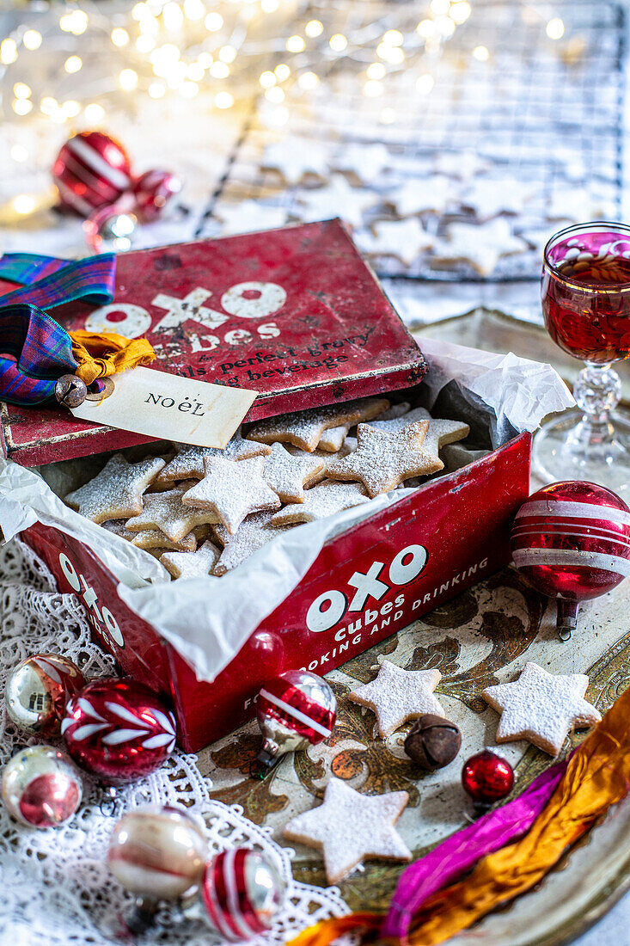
[INFO] the red striped bauble at (294,713) camera distance (meters): 0.631
[INFO] measured distance the noël gift tag at (169,408) to the red striped bauble at (294,713) (meters): 0.176
[INFO] the candy-stripe bauble at (119,730) depth (meters): 0.612
[INFO] depth at the noël gift tag at (169,408) (meters): 0.703
[INFO] camera range to the spot at (134,500) (meters): 0.695
[INFO] point-to-point distance the candy-stripe bauble at (119,730)–the spot at (287,758) (meters): 0.090
